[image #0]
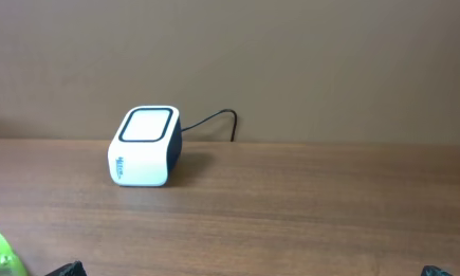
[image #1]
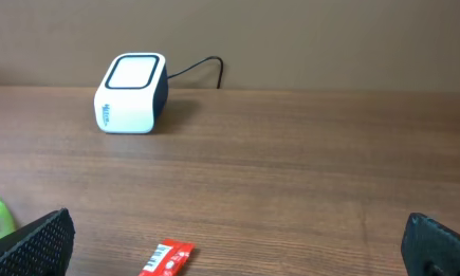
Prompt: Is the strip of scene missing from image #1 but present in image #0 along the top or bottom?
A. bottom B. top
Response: B

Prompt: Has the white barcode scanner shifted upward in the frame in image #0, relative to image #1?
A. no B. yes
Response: A

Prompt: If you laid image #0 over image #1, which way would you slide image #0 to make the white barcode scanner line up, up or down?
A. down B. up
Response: B

